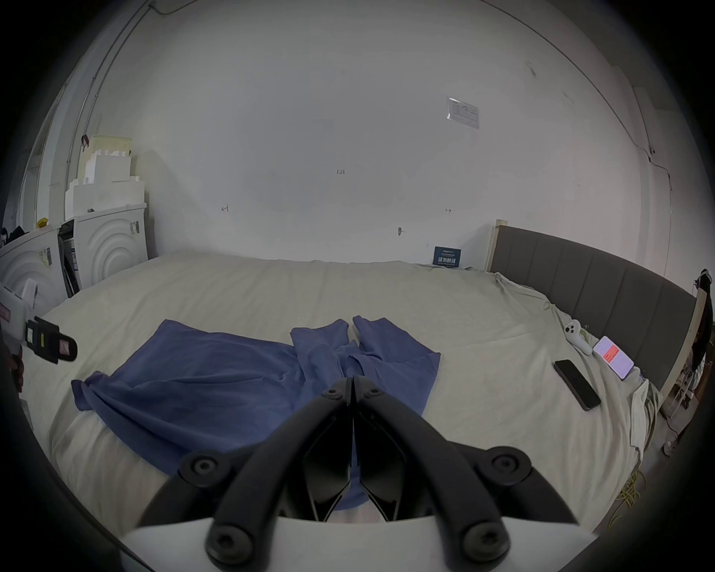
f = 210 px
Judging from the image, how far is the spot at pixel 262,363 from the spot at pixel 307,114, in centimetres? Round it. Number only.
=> 115
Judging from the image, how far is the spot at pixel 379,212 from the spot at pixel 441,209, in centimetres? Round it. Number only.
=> 36
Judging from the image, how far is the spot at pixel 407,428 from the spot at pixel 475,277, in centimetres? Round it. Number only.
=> 102
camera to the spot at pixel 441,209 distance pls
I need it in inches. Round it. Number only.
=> 42
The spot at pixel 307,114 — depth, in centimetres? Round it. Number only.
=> 84
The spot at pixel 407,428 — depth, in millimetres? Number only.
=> 61
